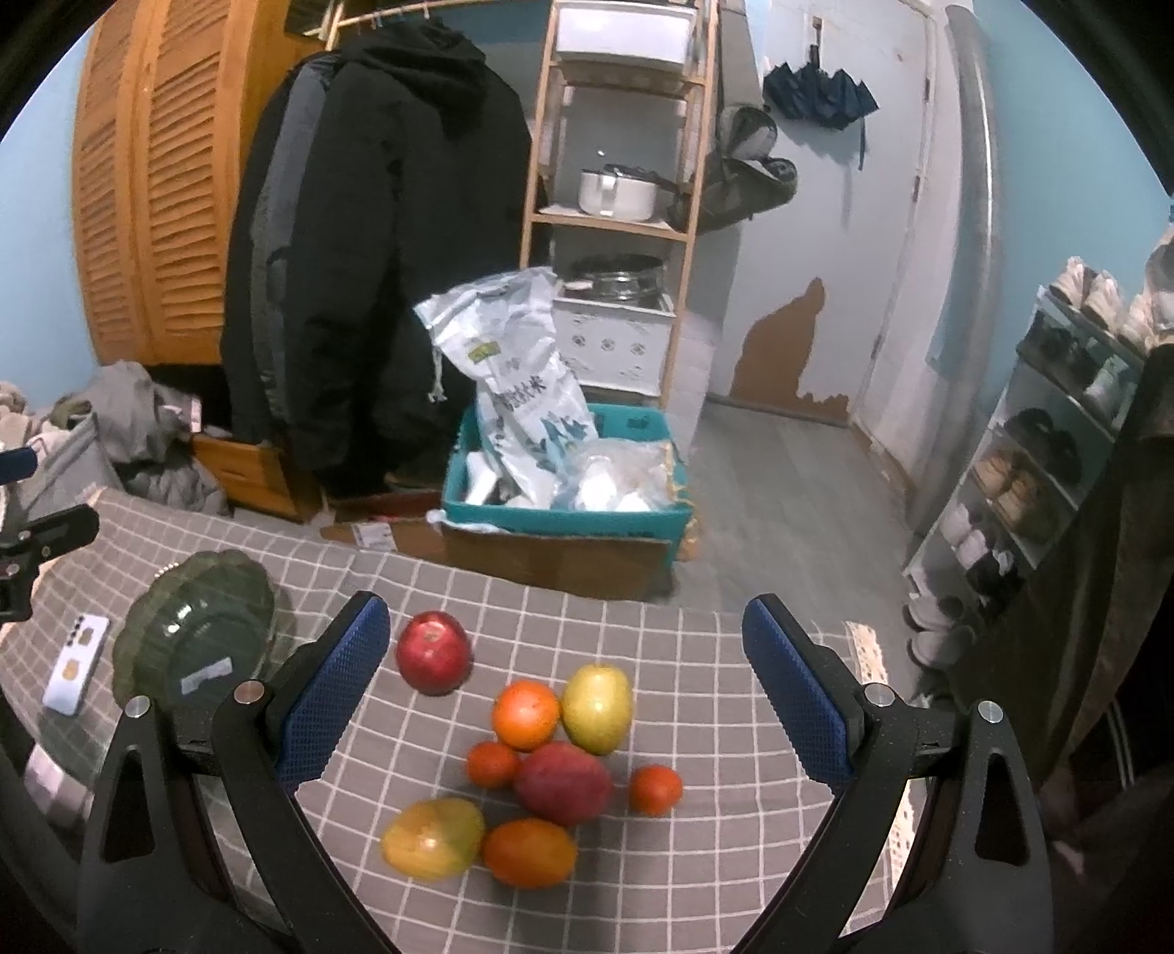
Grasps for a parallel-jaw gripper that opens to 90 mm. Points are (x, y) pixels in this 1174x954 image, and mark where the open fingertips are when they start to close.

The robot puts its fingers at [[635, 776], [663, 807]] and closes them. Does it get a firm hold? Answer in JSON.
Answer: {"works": false, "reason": "too_narrow"}

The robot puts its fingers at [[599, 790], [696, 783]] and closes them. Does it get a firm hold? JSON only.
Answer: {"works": false, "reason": "blocked"}

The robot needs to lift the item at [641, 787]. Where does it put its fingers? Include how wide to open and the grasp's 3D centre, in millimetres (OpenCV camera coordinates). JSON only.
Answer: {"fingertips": [[627, 762], [671, 820]], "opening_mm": 67, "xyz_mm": [68, 265, 306]}

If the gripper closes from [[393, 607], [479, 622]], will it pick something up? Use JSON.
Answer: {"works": false, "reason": "slips"}

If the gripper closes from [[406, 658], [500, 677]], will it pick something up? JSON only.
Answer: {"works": false, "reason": "finger_hits_object"}

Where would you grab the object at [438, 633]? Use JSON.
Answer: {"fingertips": [[389, 673], [479, 640]]}

